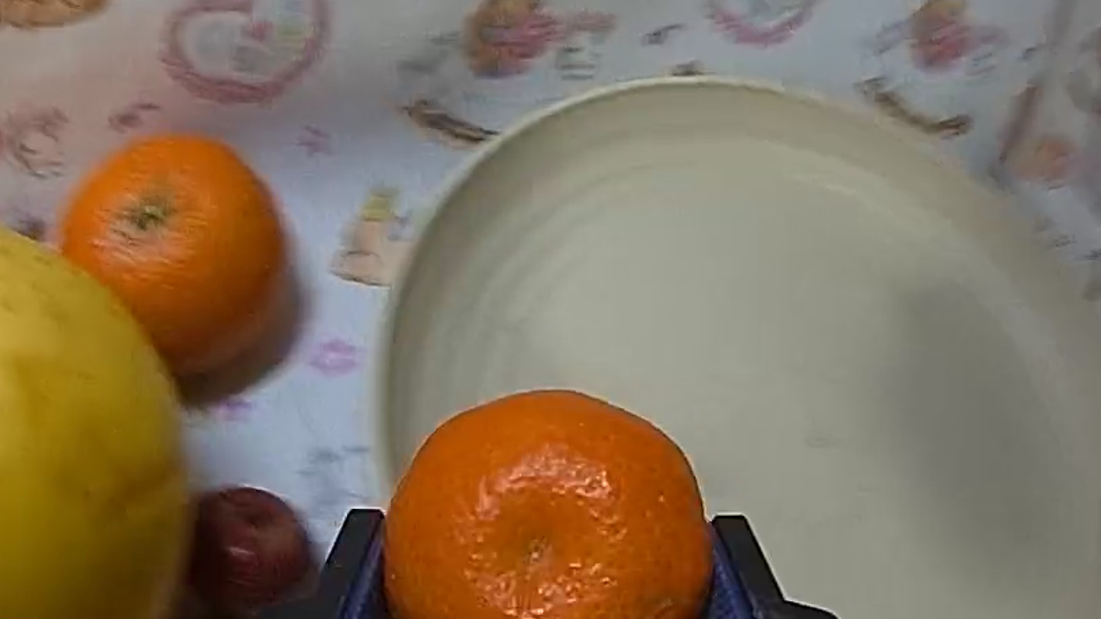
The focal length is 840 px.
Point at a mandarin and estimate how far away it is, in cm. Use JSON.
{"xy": [546, 536], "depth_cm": 10.1}
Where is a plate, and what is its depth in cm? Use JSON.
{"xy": [879, 376], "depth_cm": 19.5}
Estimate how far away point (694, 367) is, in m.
0.190
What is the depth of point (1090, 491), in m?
0.170
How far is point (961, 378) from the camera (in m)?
0.197
